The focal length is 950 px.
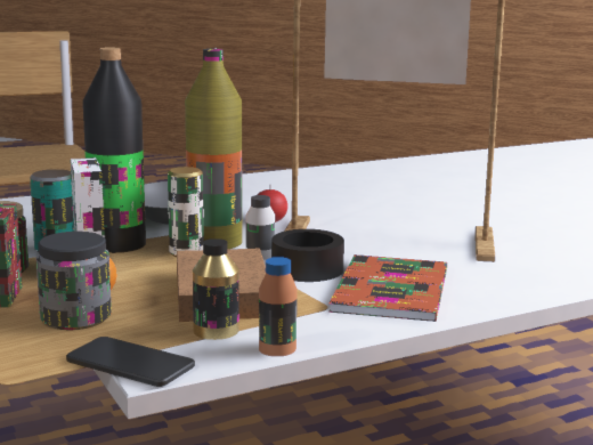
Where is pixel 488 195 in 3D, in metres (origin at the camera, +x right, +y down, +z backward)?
(0.311, -0.043, -1.523)

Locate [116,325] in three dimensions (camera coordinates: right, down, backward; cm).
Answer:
(-22.7, 13.1, -122.2)

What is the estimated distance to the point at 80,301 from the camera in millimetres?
1193

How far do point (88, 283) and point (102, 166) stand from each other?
12.41 inches

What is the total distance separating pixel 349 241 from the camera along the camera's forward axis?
1.572 metres

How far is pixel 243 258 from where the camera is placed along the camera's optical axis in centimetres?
136.5

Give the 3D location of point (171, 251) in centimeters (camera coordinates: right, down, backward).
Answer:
(-19.2, 4.5, -148.2)

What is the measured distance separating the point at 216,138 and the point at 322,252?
25.2cm

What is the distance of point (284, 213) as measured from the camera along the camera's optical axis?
1655mm

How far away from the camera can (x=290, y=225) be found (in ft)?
5.297

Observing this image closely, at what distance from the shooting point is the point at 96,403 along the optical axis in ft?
8.223

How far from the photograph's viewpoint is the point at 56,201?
1459 mm

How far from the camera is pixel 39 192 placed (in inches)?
57.32

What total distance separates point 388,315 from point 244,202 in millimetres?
603

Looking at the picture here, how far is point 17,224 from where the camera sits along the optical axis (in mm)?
1321
